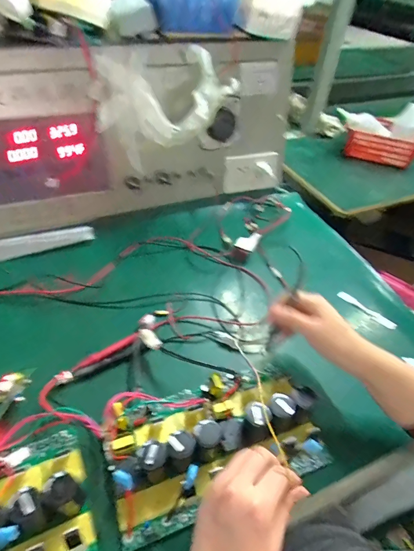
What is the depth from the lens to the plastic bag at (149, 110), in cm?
57.7
